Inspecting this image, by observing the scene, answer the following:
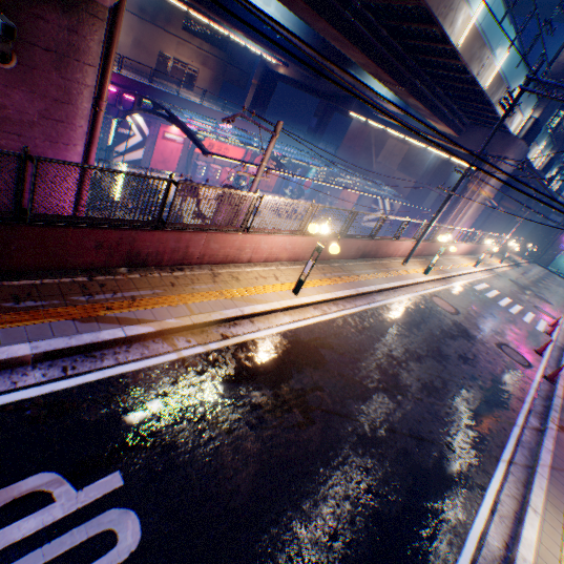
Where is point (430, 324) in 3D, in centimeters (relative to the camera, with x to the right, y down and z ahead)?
(563, 156, 1309)

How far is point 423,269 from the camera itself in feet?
61.4

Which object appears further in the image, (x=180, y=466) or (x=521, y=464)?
(x=521, y=464)

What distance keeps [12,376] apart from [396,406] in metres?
7.37

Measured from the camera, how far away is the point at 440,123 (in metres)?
24.6

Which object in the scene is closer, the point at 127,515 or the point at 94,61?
the point at 127,515

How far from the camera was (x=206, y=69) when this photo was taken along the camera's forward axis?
47876mm

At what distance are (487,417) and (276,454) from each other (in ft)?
22.2

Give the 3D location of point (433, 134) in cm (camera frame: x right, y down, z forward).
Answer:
(1301, -1275, 2862)

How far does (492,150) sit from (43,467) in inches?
1245

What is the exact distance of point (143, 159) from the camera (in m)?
29.4

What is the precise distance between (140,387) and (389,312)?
922 cm

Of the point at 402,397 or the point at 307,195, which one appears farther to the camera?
the point at 307,195

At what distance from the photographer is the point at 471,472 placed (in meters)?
7.30

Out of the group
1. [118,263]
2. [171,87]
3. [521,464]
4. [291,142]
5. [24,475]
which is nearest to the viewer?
[24,475]

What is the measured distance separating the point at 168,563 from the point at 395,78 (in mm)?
21502

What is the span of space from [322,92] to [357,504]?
3966 cm

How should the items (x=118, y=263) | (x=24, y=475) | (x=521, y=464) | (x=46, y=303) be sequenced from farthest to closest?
(x=521, y=464)
(x=118, y=263)
(x=46, y=303)
(x=24, y=475)

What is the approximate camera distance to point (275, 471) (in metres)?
5.36

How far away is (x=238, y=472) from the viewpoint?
5.09m

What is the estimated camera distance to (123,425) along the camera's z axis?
4.87 meters

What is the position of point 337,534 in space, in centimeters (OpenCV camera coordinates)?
(78, 355, 501)

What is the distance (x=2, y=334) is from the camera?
16.2 feet
